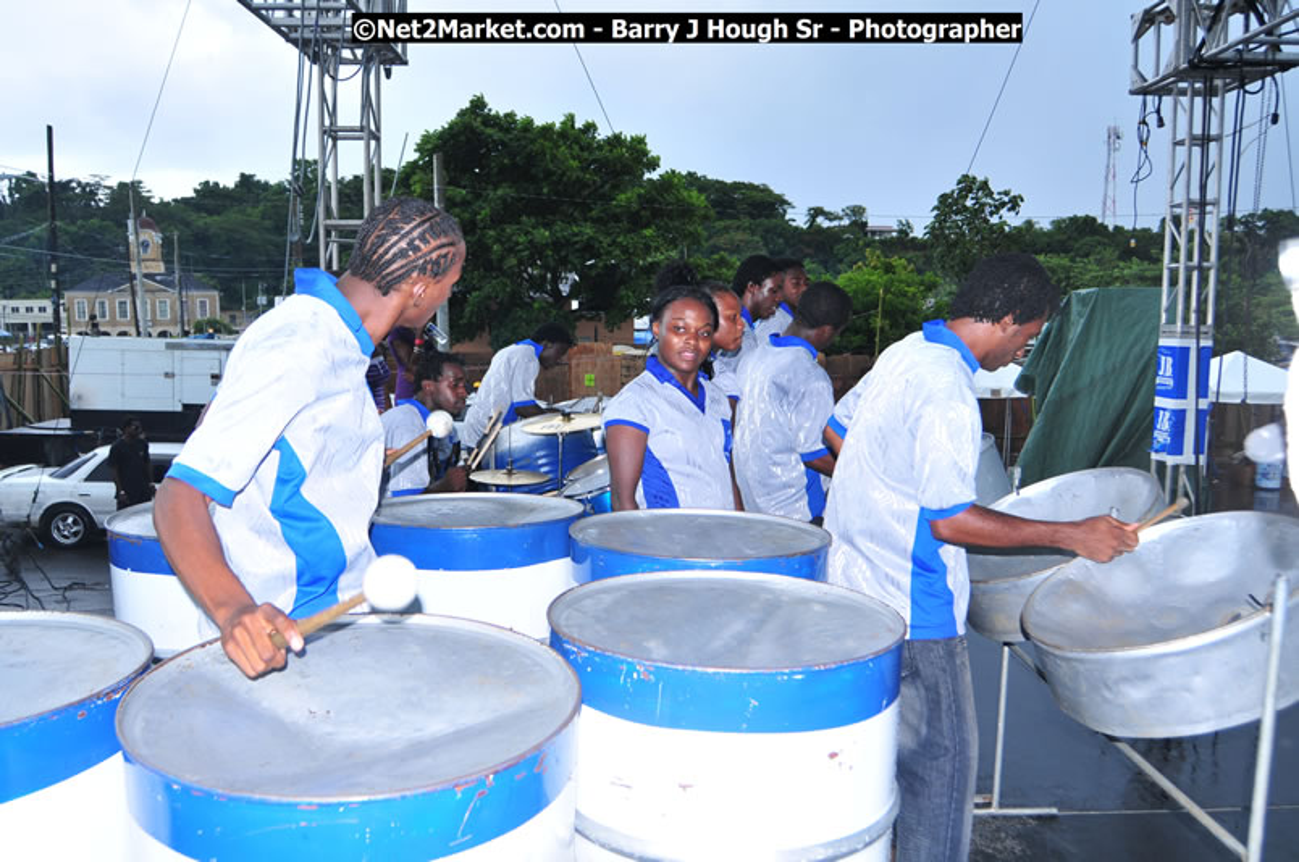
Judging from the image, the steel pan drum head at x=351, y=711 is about 0.61 metres long.
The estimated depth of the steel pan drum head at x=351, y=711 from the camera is 1.67 metres.
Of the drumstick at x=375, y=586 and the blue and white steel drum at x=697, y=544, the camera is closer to the drumstick.
